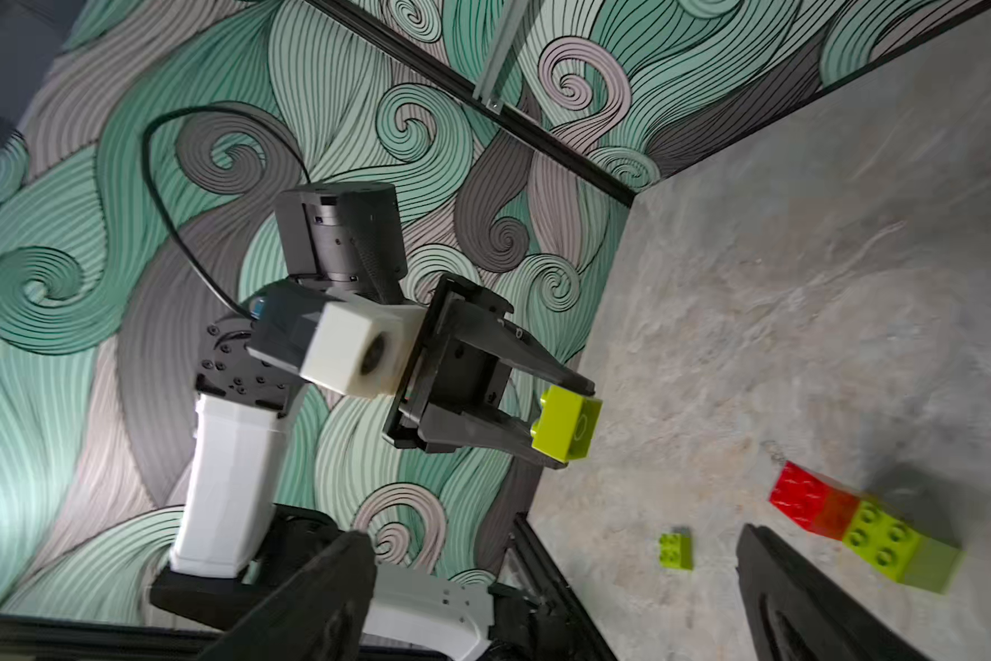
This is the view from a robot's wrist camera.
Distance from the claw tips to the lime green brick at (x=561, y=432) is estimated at 10 cm.
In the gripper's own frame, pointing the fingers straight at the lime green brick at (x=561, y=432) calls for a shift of 1 cm to the right and 5 cm down.
